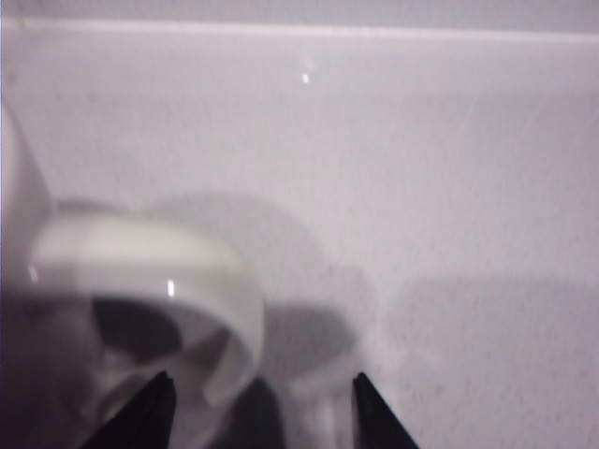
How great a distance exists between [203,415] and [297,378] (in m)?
0.031

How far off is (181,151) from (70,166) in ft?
0.161

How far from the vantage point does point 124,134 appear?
0.215 meters

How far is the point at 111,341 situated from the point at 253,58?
206mm

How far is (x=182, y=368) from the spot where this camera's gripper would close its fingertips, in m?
0.052

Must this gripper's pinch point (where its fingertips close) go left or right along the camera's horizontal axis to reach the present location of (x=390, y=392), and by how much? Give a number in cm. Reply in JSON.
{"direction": "right", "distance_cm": 3.7}

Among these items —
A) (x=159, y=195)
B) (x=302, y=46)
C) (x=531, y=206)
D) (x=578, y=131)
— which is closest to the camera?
(x=159, y=195)

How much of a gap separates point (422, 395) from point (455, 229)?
0.082 metres

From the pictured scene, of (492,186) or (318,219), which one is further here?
(492,186)

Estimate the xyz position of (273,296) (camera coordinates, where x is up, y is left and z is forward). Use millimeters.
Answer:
(-28, 12, 161)

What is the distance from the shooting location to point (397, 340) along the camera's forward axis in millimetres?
154

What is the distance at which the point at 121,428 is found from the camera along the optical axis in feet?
0.238

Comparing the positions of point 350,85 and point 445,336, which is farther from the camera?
point 350,85

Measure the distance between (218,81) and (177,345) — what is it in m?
0.171

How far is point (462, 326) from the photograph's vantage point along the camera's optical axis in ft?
0.528

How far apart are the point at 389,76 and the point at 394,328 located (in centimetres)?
19.0

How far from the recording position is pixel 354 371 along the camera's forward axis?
0.144 m

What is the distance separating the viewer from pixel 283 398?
136 mm

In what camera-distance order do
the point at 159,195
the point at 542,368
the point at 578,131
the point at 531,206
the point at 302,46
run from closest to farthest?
the point at 542,368 < the point at 159,195 < the point at 531,206 < the point at 578,131 < the point at 302,46

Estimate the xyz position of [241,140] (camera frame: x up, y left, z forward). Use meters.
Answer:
(0.043, 0.033, 0.222)

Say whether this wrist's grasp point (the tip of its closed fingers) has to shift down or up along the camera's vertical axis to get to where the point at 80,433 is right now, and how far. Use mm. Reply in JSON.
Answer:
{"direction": "down", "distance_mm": 22}

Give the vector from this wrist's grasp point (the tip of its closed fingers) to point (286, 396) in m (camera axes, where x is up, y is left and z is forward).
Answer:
(-0.018, -0.003, 0.040)

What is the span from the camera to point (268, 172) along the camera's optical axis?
208 millimetres

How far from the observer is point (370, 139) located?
235 millimetres

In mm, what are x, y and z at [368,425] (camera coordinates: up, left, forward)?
(-40, -13, 85)

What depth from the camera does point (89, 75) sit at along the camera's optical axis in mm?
246

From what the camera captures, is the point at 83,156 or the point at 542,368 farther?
the point at 83,156
